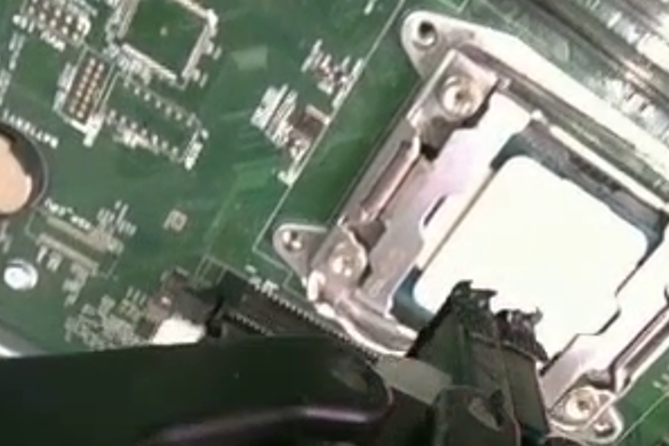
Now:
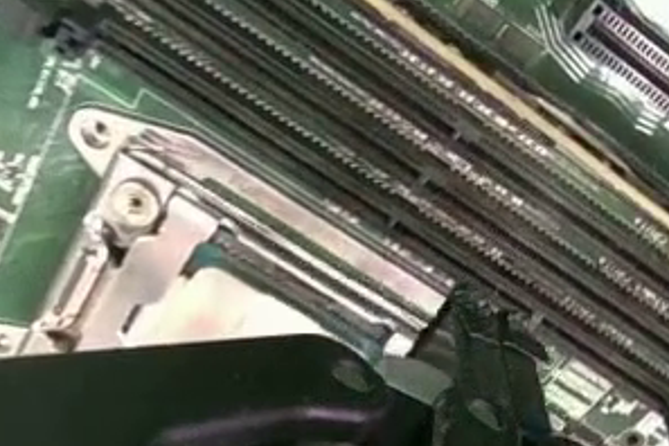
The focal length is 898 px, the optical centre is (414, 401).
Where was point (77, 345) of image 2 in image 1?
[379, 239]
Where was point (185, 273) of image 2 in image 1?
[494, 165]
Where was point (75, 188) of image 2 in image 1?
[393, 89]
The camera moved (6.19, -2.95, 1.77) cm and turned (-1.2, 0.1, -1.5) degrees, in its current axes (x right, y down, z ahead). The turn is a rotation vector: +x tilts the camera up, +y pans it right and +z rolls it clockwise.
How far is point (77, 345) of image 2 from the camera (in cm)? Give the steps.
In image 1: (379, 239)
Lens distortion: small
With the camera's turn undone = (379, 239) rotated by (1.2, -0.1, 1.5) degrees = (382, 219)
Shift in x = 382 - 77 = 305 px
Pixels from centre = 382 - 414 = -32 px
Depth = (focal length × move right - pixels from centre × move ahead) / shift = (898 × 6.19 - (-32) × 1.77) / 305 = (5558.62 - (-56.64)) / 305 = 5615.26 / 305 = 18.4 cm
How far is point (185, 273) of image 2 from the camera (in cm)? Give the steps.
In image 1: (494, 165)
Lens distortion: small
With the camera's turn undone = (494, 165) rotated by (1.2, -0.1, 1.5) degrees = (499, 147)
Shift in x = 499 - 185 = 314 px
Pixels from centre = 499 - 414 = 85 px
Depth = (focal length × move right - pixels from centre × move ahead) / shift = (898 × 6.19 - 85 × 1.77) / 314 = (5558.62 - 150.45) / 314 = 5408.17 / 314 = 17.2 cm
